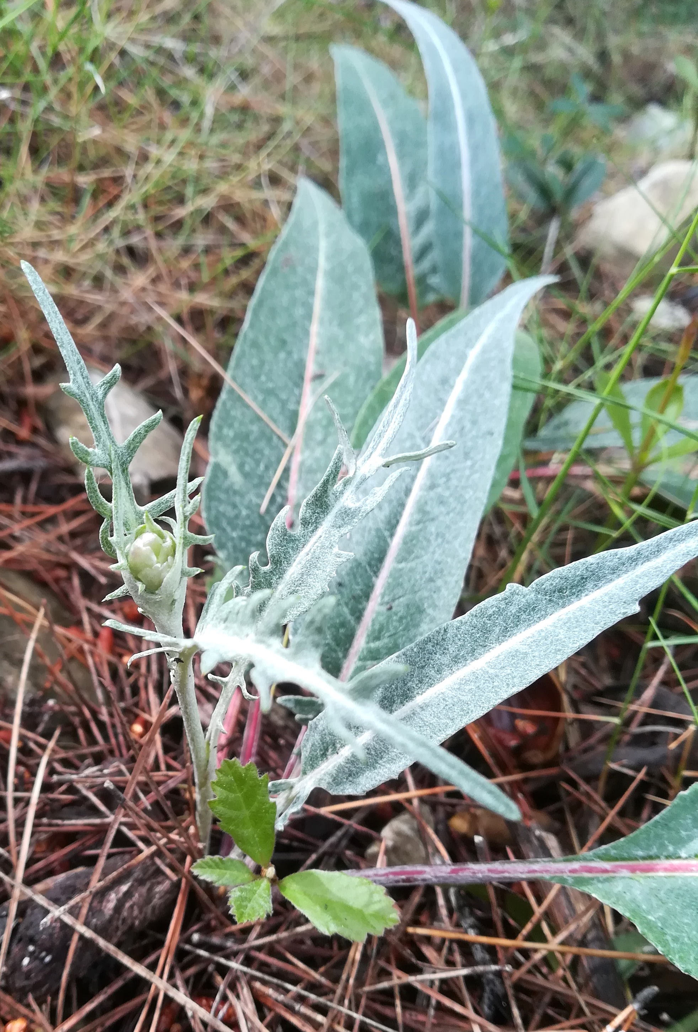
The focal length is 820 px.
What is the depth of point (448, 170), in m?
0.292
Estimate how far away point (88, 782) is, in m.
0.192
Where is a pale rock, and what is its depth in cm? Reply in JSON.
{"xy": [122, 425], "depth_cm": 25.6}
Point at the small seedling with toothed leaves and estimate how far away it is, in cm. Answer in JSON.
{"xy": [302, 888], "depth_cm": 15.5}
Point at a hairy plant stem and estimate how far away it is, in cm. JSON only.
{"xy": [191, 721], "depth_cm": 15.4}
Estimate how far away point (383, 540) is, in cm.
19.7
